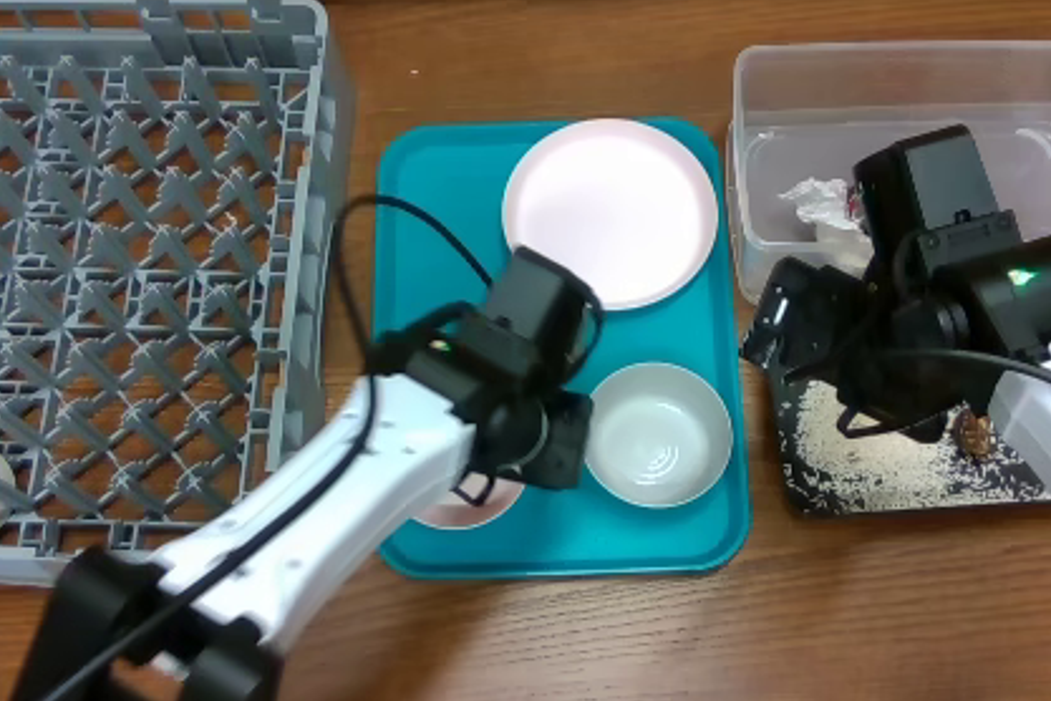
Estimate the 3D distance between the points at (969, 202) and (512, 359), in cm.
25.1
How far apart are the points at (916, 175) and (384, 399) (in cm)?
28.4
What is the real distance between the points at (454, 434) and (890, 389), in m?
0.261
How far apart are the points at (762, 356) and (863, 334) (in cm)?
7.1
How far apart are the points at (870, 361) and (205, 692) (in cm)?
40.2
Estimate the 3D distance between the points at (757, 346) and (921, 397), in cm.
10.1
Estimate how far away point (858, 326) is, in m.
0.654
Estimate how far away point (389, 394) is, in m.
0.565
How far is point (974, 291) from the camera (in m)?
0.507
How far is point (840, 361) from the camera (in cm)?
67.5
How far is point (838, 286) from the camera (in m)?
0.686
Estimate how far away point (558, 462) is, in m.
0.758
